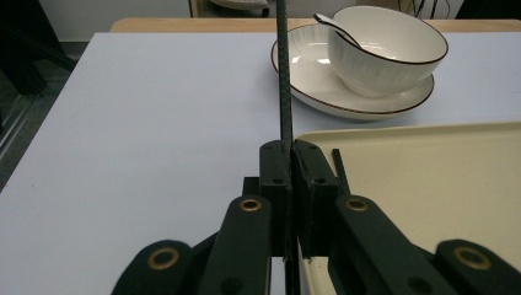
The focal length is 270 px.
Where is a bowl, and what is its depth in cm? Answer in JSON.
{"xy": [380, 69], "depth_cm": 23.9}
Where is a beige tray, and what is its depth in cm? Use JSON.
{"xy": [436, 172], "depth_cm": 24.1}
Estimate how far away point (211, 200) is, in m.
0.21
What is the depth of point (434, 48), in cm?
26.9
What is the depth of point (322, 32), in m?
0.36
